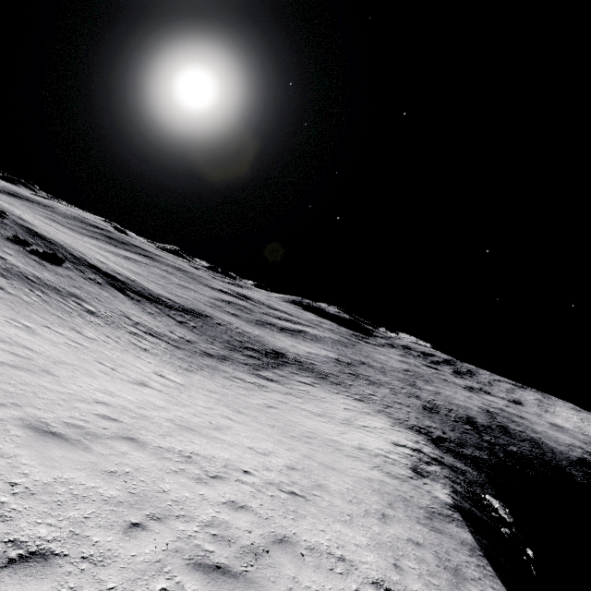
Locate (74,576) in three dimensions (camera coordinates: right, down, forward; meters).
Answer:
(-2.42, 3.07, 3.23)

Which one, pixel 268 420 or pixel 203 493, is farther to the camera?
pixel 268 420

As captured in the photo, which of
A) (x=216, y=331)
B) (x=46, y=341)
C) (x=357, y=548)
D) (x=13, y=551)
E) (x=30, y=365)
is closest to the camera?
(x=13, y=551)

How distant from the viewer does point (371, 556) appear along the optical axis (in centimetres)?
656

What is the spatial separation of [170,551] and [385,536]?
6239 mm

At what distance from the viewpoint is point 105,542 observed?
3850 mm

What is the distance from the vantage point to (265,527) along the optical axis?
19.2 ft

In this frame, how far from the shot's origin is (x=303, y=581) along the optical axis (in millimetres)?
4824

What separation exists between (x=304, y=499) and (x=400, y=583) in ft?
9.02

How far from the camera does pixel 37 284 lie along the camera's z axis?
20594 millimetres

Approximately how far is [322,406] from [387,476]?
12.2m

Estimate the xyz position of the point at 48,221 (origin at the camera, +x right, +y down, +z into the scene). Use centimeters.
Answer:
(-6358, -1913, 7606)

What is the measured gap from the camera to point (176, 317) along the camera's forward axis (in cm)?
3672

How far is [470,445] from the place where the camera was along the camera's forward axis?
3581 centimetres

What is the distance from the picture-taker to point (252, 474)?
8.18 metres

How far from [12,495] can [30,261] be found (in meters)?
28.3

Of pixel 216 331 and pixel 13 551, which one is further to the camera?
pixel 216 331

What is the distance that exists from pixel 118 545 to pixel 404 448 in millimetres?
22829

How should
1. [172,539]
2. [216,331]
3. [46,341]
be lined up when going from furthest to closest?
[216,331] → [46,341] → [172,539]

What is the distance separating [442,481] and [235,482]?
16604 millimetres

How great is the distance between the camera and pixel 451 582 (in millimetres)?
7355

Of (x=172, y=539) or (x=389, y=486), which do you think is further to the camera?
(x=389, y=486)

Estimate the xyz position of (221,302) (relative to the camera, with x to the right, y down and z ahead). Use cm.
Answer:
(-1769, 165, 7031)
